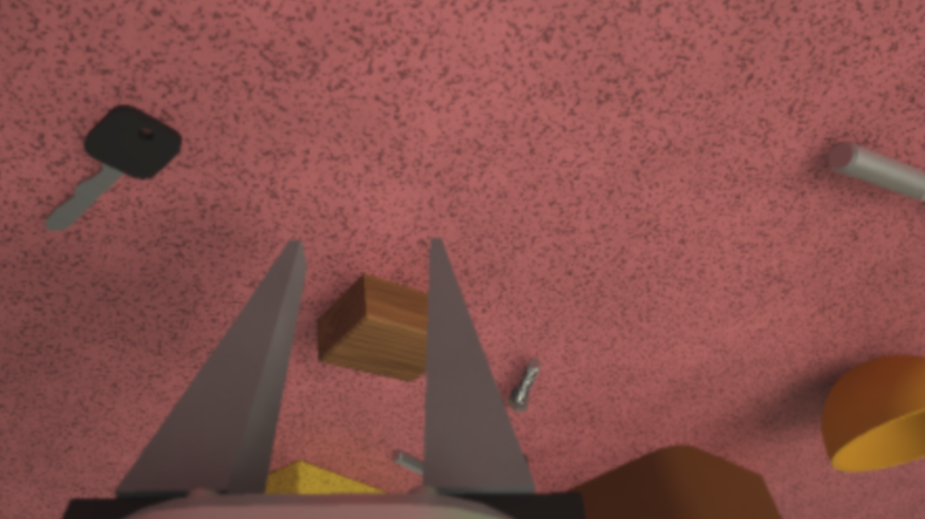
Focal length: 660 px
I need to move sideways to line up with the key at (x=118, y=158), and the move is 3 in left.
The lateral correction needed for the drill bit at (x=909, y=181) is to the right.
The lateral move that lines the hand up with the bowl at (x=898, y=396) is 10 in right.
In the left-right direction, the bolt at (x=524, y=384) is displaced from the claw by 2 in right.
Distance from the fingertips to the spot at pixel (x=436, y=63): 2 in.
